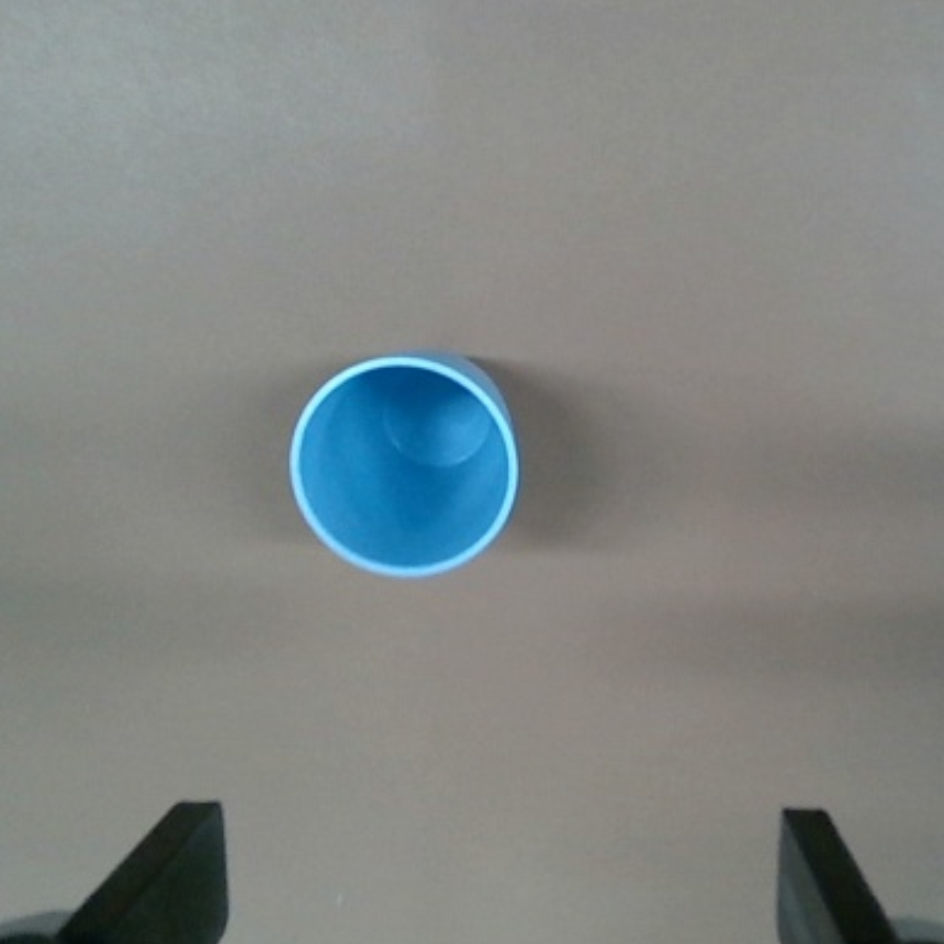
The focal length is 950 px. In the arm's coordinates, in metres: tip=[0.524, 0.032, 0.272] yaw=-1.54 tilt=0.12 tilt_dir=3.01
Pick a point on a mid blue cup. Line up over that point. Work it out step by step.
Mid blue cup: at (405, 465)
Spot straight below the gripper: (554, 477)
Offset right in the image: about -0.067 m
Offset up in the image: about 0.008 m
Image right, in the arm's axes = (cos(yaw), sin(yaw)) = (cos(-1.54), sin(-1.54)) = (0.031, -1.000)
Image up, in the arm's axes = (-sin(yaw), cos(yaw)) = (1.000, 0.031)
Move = offset right * image right + offset up * image up = -0.067 * (0.031, -1.000) + 0.008 * (1.000, 0.031) = (0.006, 0.067) m
Goal = tip + move = (0.524, 0.032) + (0.006, 0.067) = (0.530, 0.099) m
Distance to move = sqrt(0.006^2 + 0.067^2) = 0.067 m
Lined up before the move (within 0.02 m)? 0.067 >= 0.02, so no
